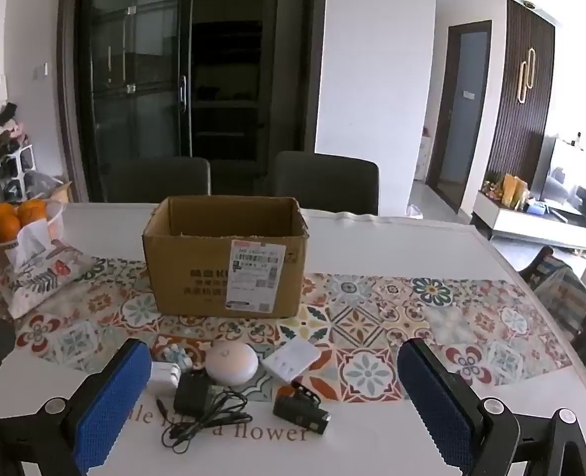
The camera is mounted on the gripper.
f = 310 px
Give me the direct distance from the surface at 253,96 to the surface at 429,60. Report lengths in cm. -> Roughly 150.5 centimetres in a straight line.
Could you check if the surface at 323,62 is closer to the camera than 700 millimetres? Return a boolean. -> False
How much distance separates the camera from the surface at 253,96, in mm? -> Around 2387 millimetres.
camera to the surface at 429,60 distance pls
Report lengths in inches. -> The surface at 429,60 sits about 53.7 inches away.
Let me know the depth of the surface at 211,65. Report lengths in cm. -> The depth is 219.7 centimetres.
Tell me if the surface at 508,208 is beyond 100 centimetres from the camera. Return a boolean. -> True
